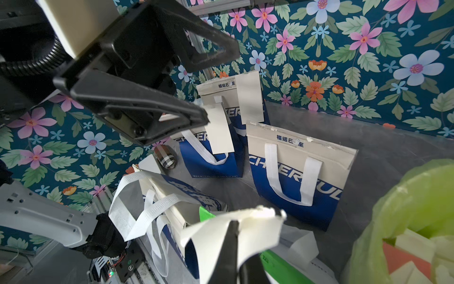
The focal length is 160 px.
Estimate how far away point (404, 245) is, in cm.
22.7
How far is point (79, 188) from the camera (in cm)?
66.6
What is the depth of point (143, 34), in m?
0.135
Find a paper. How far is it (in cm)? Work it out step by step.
Location: (216, 128)
Edges: (211, 104), (223, 153)
Size in pixels = √((223 − 211)² + (153 − 104)²) = 50 px
Actual size ≈ 13.8 cm
Distance from the camera = focal length × actual size / size in pixels = 160 × 13.8 / 50 = 44.2 cm
